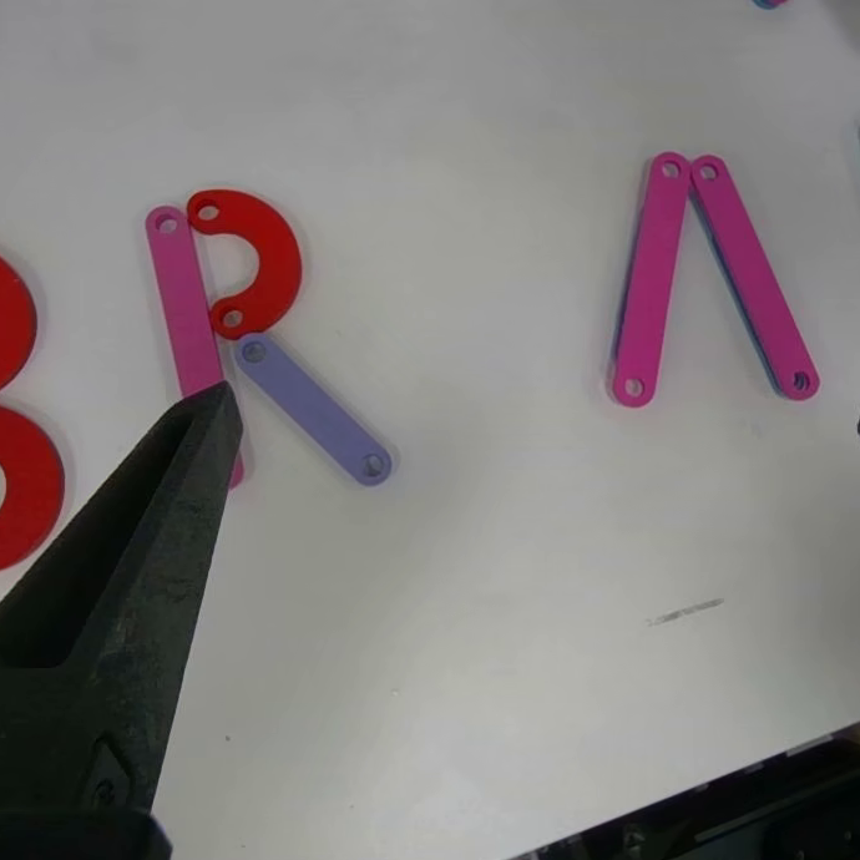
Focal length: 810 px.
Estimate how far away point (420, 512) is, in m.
0.358
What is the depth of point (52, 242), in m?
0.351
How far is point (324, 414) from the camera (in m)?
0.352
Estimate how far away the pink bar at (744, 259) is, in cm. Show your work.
Real size: about 13.2 cm
Opposite edges: (700, 157), (805, 399)
Size in pixels = sqrt((805 - 700)^2 + (399 - 157)^2) = 264 px
Distance = focal length * real size / size in pixels = 810 * 13.2 / 264 = 40.5 cm
